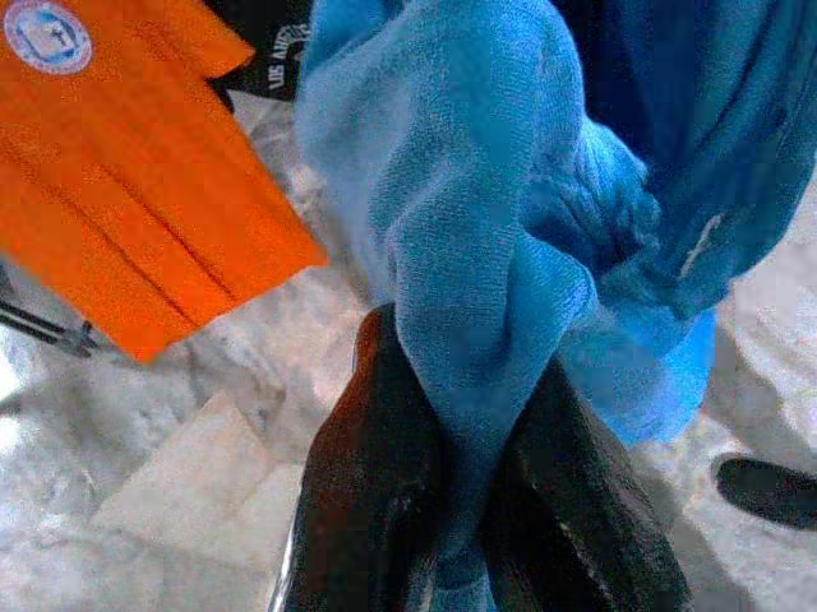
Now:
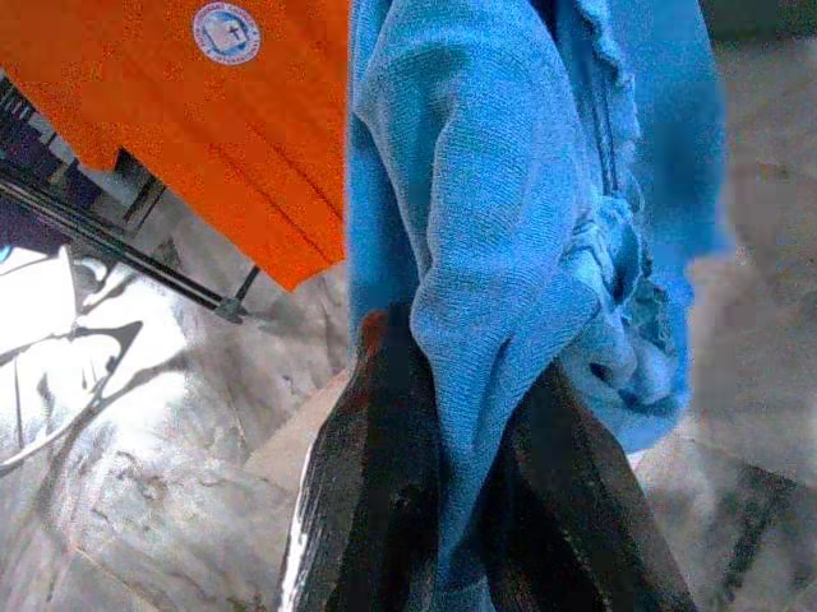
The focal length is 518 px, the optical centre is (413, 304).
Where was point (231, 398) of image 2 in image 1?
[78, 442]
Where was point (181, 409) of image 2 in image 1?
[13, 461]
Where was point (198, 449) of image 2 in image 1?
[34, 505]
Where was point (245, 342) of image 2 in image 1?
[95, 378]
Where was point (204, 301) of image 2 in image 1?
[43, 334]
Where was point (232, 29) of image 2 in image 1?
[56, 33]
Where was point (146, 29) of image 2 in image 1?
out of view
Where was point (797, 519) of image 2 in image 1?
hidden
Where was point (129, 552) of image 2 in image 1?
out of view
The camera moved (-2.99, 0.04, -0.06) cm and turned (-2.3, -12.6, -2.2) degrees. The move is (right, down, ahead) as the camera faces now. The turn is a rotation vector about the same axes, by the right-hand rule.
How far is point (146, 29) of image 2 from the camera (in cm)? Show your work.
In image 1: out of view, so can't triangulate
Depth by eye ≈ 61.1 cm
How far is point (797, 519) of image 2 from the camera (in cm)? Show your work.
In image 1: hidden, so can't triangulate
Depth by eye ≈ 60.5 cm
